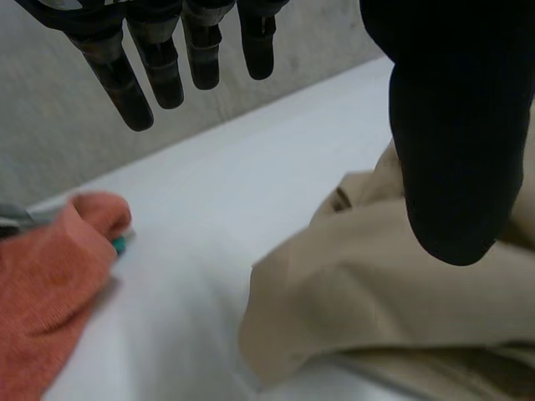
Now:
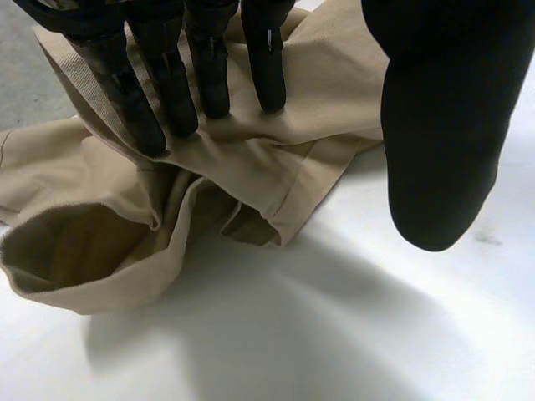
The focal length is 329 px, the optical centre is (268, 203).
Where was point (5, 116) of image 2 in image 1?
[128, 139]
